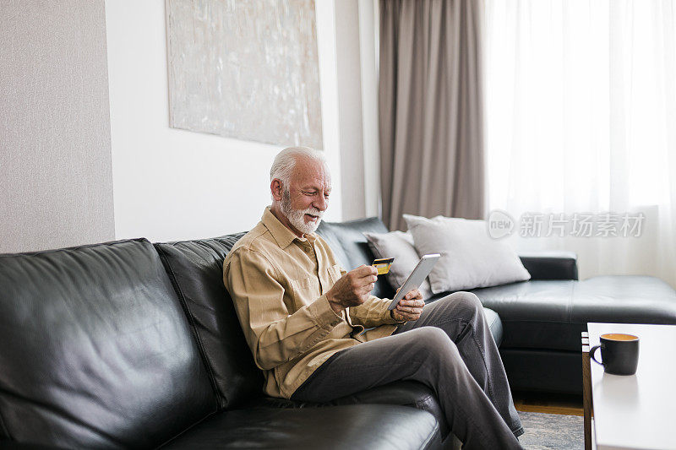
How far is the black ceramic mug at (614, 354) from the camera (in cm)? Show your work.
Edge pixels: (588, 353), (639, 353)
Real span ≈ 13.3 cm
Span in pixels = 639 − 588 = 51 px
Focal length ≈ 590 px
Depth = focal length × real span ÷ span in pixels = 590 × 13.3 ÷ 51 = 153.9 cm
